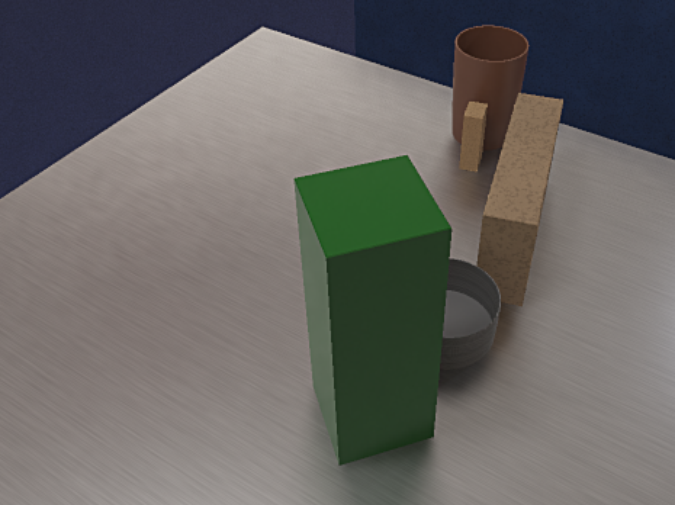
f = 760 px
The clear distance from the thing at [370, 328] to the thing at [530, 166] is 11.4 cm.
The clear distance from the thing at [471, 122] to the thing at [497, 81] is 1.0 cm.
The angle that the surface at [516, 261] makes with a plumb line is 0°.
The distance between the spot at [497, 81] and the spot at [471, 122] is 5.8 cm.
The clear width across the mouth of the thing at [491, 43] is 8.3 cm.
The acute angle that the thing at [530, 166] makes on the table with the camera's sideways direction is 71°.
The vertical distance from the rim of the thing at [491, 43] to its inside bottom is 12.9 cm.
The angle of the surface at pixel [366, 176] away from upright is 90°.
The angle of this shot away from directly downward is 45°.
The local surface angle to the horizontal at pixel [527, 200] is 0°.
